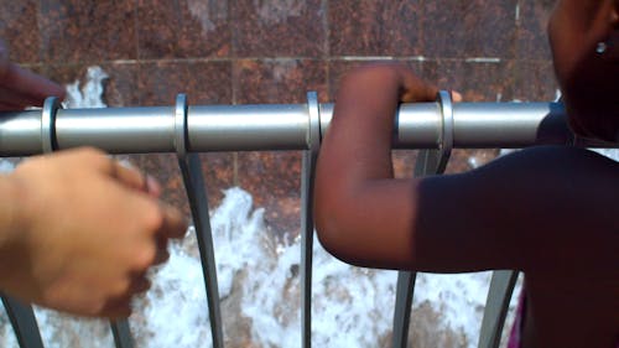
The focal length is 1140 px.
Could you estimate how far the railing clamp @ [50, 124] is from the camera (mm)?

About 1428 millimeters.

